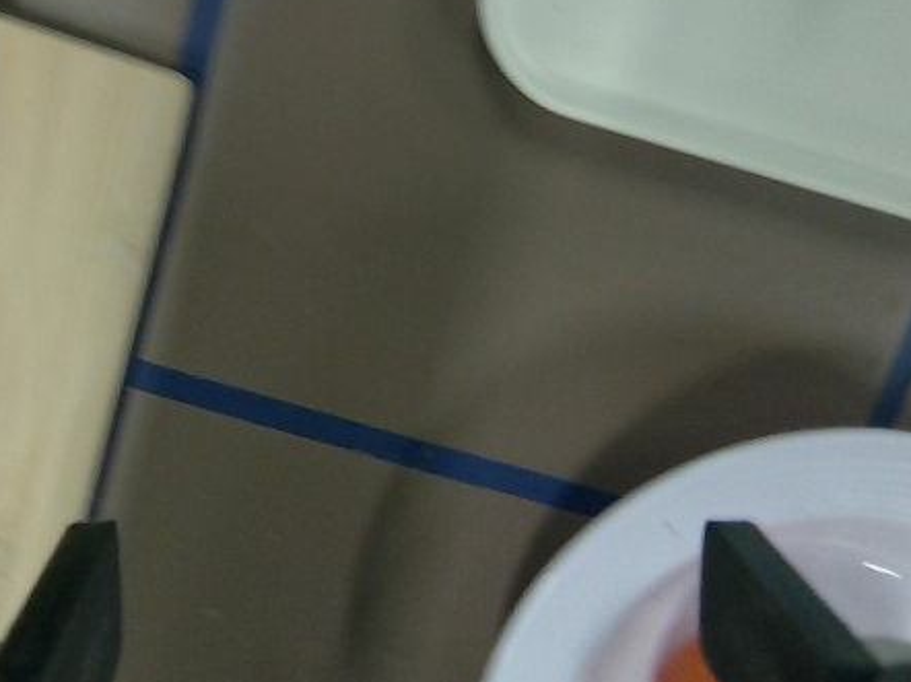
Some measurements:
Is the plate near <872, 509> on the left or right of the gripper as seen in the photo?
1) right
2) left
1
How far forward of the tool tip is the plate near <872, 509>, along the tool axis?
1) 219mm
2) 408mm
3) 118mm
3
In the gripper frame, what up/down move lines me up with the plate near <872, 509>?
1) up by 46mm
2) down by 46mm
2
